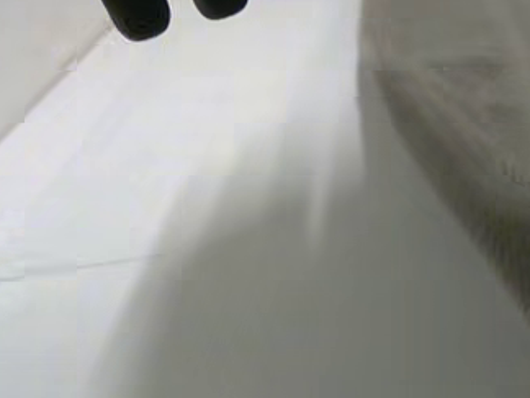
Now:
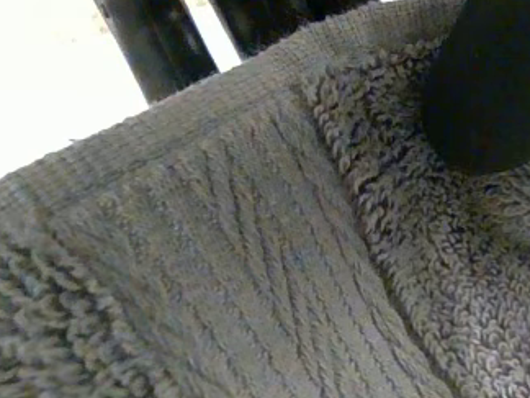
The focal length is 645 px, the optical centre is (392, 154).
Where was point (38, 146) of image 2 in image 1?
out of view
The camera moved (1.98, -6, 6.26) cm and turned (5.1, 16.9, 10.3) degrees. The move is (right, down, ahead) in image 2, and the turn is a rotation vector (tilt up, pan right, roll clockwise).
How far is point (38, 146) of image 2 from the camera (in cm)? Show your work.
Same point in image 1: out of view, so can't triangulate
Depth by eye: about 40.3 cm
